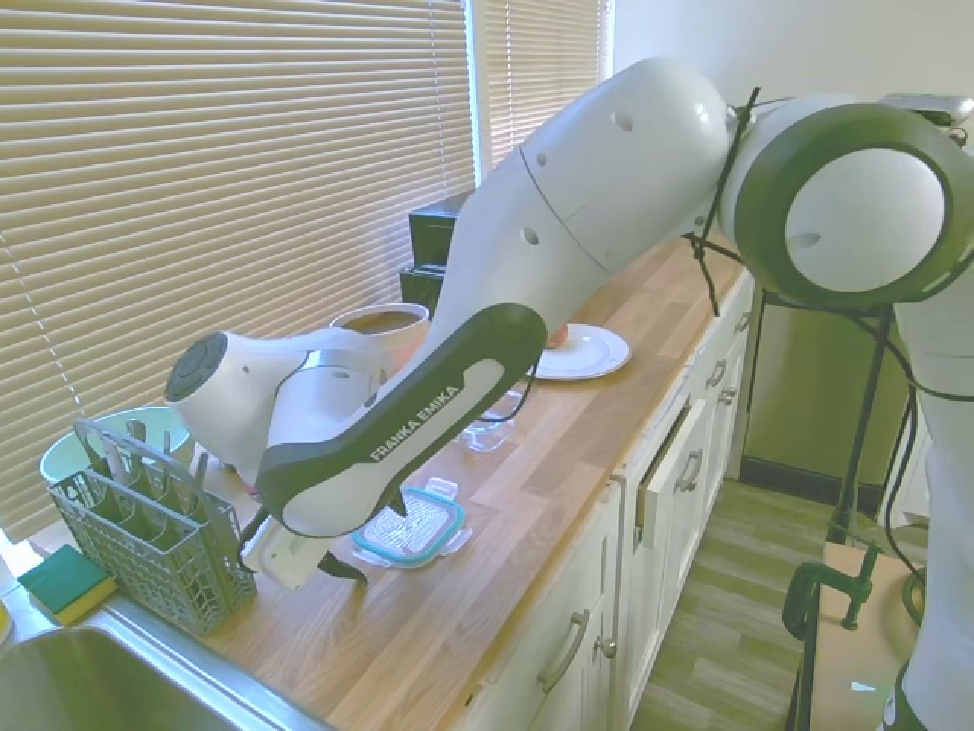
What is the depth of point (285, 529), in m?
0.589
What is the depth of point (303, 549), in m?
0.614
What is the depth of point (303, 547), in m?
0.614
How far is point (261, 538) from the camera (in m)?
0.582
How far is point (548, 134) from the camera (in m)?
0.375
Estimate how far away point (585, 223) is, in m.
0.366
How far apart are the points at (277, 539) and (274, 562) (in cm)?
2.4
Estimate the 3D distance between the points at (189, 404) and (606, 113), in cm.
37.6
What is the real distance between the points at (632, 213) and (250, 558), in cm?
47.1
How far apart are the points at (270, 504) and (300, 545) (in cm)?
18.4
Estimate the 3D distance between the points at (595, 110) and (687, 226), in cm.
9.3
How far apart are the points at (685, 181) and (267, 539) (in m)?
0.483
